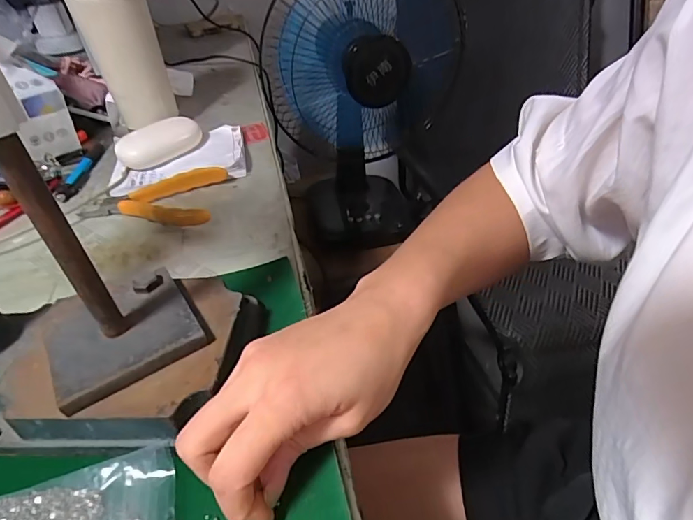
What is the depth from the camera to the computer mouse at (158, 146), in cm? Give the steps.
Edge pixels: (117, 159), (200, 126)
Real size across the view ≈ 10.1 cm
Size in pixels = √((200 - 117)² + (159 - 126)²) = 89 px
Focal length ≈ 460 px
Depth = focal length · real size / size in pixels = 460 · 10.1 / 89 = 52.2 cm
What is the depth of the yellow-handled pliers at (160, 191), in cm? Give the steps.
Edge pixels: (79, 217), (229, 176)
Real size across the view ≈ 15.3 cm
Size in pixels = √((229 - 79)² + (217 - 176)²) = 156 px
Depth = focal length · real size / size in pixels = 460 · 15.3 / 156 = 45.1 cm
